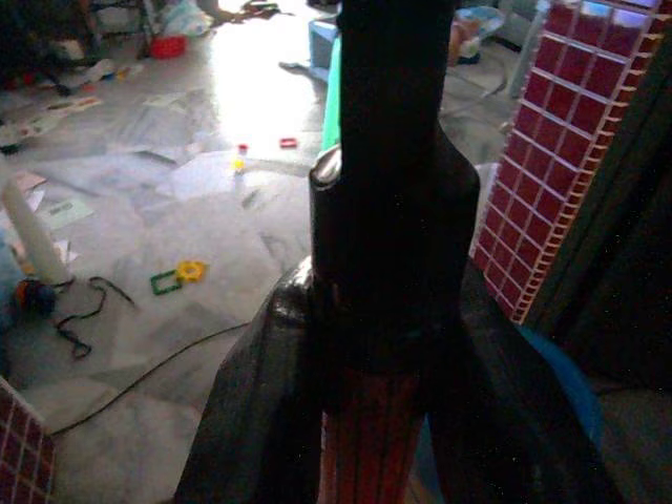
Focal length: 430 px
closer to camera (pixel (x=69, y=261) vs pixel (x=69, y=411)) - Pixel (x=69, y=411).
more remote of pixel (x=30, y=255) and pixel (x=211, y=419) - Pixel (x=30, y=255).
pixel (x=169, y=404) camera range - 84.5 centimeters.
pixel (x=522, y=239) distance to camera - 72.5 centimeters.
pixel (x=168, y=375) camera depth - 88.8 centimeters.
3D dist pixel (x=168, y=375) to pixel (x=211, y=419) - 92.2 centimeters.
